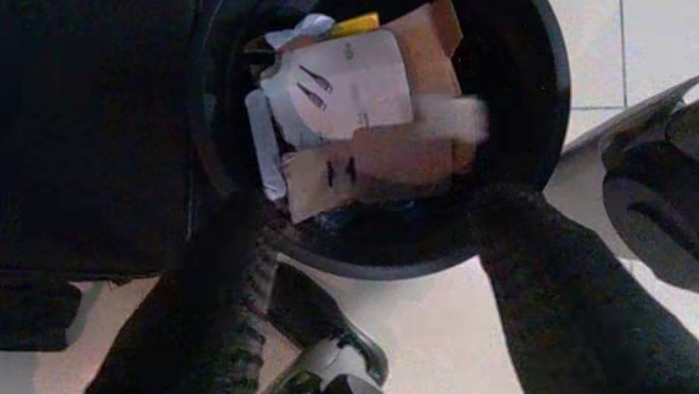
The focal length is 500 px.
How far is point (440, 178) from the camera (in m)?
0.425
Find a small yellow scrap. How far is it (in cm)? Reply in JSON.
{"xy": [352, 25], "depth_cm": 45.5}
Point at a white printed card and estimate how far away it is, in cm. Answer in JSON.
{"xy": [352, 81], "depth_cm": 41.0}
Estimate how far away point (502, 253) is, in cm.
8.6
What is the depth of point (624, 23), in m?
0.628
